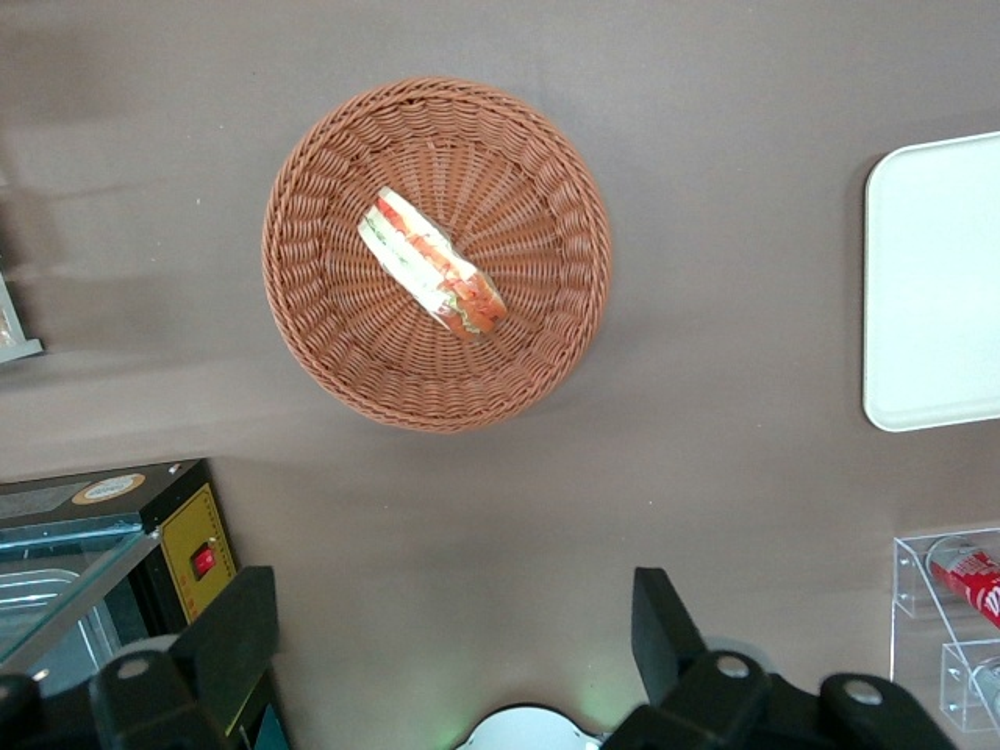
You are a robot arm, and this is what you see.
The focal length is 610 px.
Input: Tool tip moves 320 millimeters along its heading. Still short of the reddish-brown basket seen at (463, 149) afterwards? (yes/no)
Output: Yes.
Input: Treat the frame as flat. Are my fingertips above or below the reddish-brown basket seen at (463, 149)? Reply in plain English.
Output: In the frame, the fingertips are below the reddish-brown basket seen at (463, 149).
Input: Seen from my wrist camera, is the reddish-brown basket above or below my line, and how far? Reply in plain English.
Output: Aligning the fingers with the reddish-brown basket, as seen in the wrist camera, takes a vertical move of 193 millimeters up.
